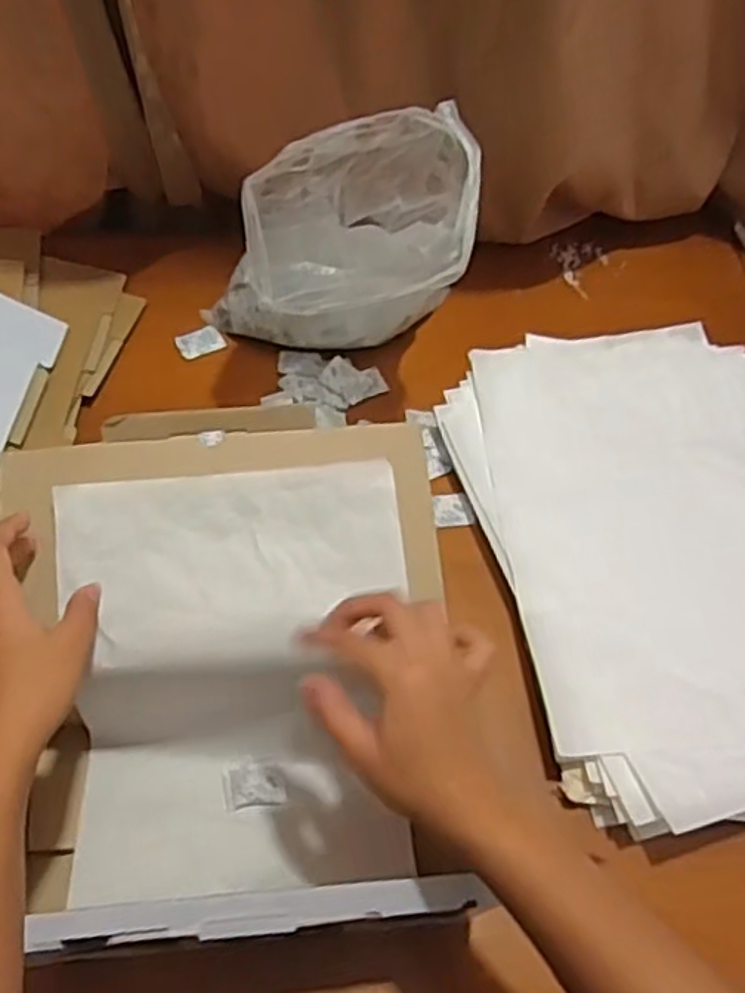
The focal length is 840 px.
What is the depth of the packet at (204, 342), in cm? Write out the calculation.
Edge pixels: (178, 351), (222, 334)
Real size ~ 4.4 cm
Apparent size = sqrt((222 - 178)**2 + (351 - 334)**2) = 47 px
Distance = focal length * real size / apparent size = 840 * 4.4 / 47 = 78.6 cm
